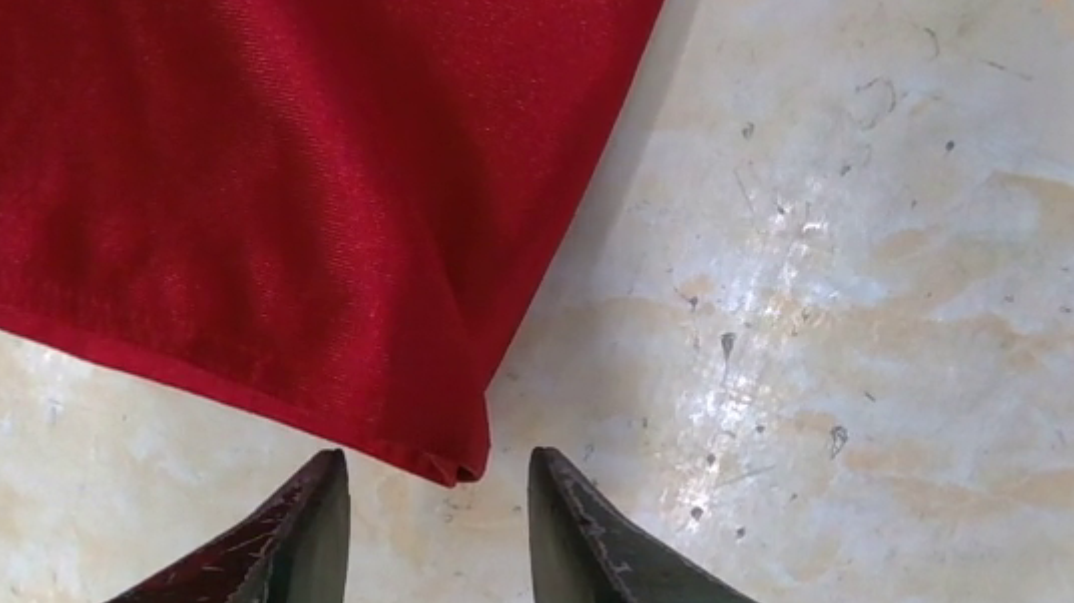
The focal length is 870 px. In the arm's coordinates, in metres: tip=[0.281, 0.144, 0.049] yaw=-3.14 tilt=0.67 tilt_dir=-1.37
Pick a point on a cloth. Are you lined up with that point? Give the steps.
Cloth: pixel (181, 111)
Going straight down, the gripper lands at: (459, 425)
Gap right in the picture ≈ -0.058 m
Gap up in the picture ≈ 0.060 m
Picture right, in the arm's axes = (cos(yaw), sin(yaw)) = (cos(-3.14), sin(-3.14)) = (-1.000, -0.002)
Picture up, in the arm's axes = (-sin(yaw), cos(yaw)) = (0.002, -1.000)
Move = gap right × picture right + gap up × picture up = -0.058 × (-1.000, -0.002) + 0.060 × (0.002, -1.000) = (0.058, -0.060) m
New position = tip + move = (0.281, 0.144) + (0.058, -0.060) = (0.339, 0.084) m
Distance to move = √(0.058² + (-0.060)²) = 0.083 m
Lined up (within 0.02 m)? 0.083 ≥ 0.02, so no
